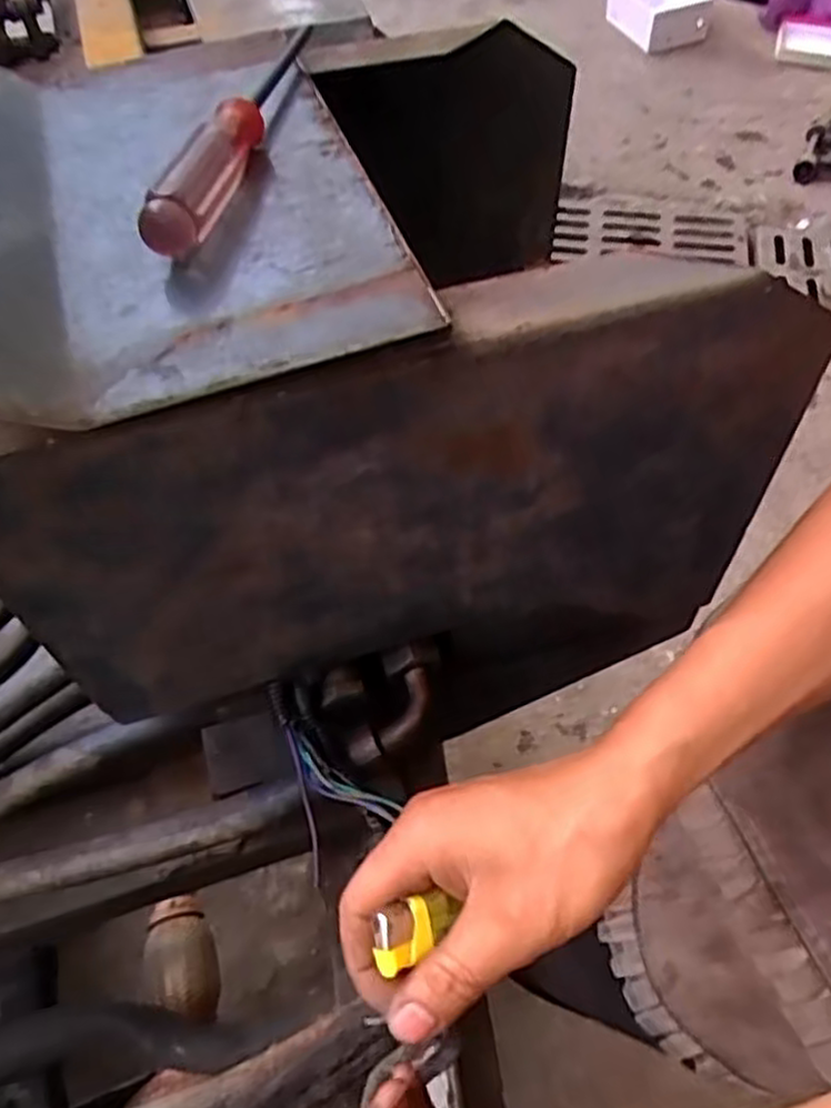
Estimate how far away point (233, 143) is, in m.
0.307
